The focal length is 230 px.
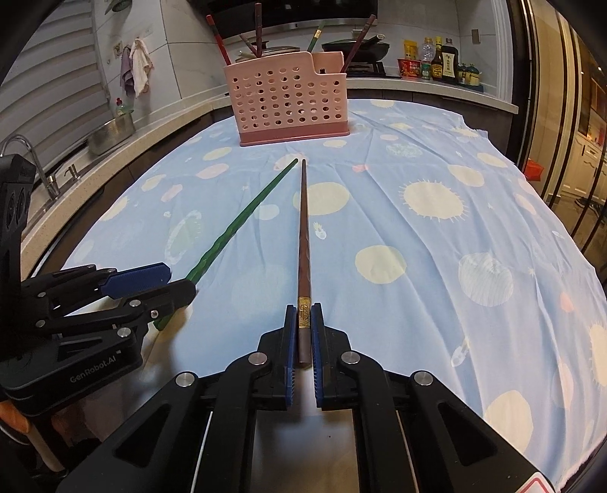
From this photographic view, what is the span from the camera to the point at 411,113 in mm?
434

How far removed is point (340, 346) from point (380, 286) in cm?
6.0

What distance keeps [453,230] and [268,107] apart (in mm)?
305

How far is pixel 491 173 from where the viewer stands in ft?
0.735

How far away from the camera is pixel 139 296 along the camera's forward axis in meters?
0.107

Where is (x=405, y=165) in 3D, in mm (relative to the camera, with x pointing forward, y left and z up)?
(242, -117, 104)

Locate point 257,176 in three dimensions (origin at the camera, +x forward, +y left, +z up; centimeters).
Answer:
(25.7, 5.5, 9.0)

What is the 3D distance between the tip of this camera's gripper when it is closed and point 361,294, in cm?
3.5

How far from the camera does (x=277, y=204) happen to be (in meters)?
0.210

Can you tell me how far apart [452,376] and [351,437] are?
5.8 centimetres

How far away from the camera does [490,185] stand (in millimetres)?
204

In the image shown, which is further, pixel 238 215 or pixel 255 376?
pixel 238 215

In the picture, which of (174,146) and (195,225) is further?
(174,146)

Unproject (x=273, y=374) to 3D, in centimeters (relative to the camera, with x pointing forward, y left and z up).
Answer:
(7.3, 1.1, -4.1)

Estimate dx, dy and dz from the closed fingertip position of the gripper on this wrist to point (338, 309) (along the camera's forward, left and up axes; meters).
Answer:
(0.000, -0.018, 0.006)

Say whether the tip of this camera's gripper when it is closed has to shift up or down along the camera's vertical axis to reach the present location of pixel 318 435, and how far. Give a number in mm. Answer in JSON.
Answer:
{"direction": "down", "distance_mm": 44}

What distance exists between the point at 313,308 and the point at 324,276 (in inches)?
1.40

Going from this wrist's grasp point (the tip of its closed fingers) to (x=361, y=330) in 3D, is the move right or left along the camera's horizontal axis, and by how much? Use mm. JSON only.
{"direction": "right", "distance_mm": 29}

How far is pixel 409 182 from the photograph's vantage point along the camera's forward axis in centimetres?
21.4

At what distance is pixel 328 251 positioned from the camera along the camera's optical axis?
162mm

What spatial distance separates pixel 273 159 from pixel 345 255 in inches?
7.54

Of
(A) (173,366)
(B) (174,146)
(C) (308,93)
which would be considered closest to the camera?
(A) (173,366)

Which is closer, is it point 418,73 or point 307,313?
point 307,313

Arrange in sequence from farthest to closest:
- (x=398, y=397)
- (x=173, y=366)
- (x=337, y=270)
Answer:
1. (x=337, y=270)
2. (x=173, y=366)
3. (x=398, y=397)

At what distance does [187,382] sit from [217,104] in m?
1.002

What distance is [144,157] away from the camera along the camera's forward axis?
496 millimetres

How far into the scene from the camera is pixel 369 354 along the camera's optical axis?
0.354 ft
